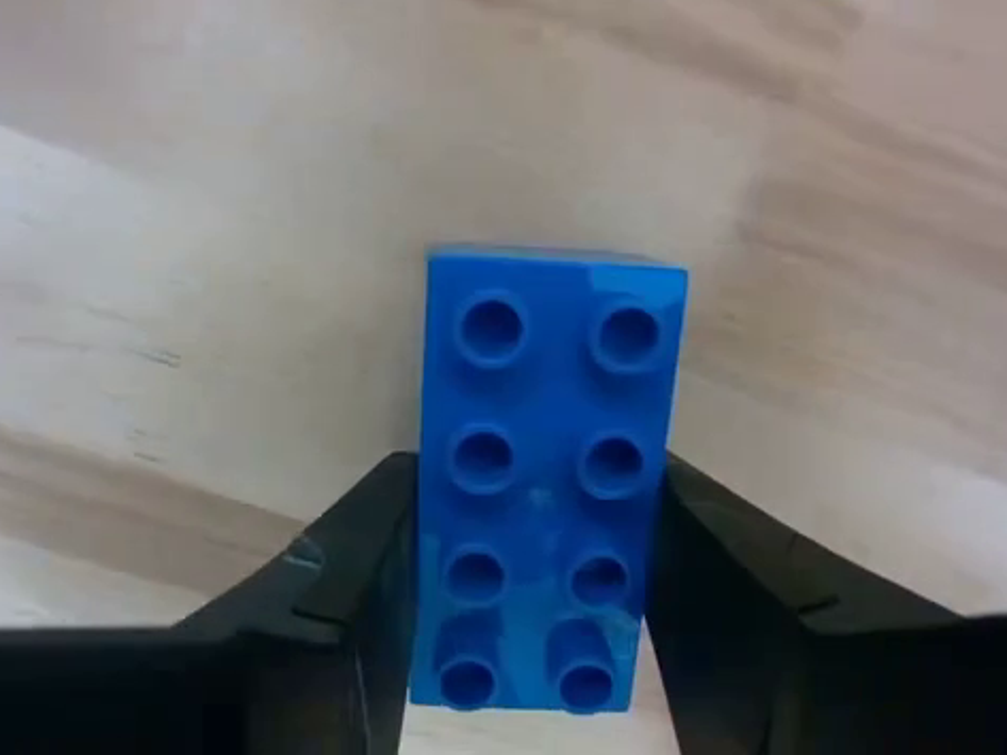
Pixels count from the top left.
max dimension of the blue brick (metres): 0.063
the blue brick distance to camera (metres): 0.087
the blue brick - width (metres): 0.031
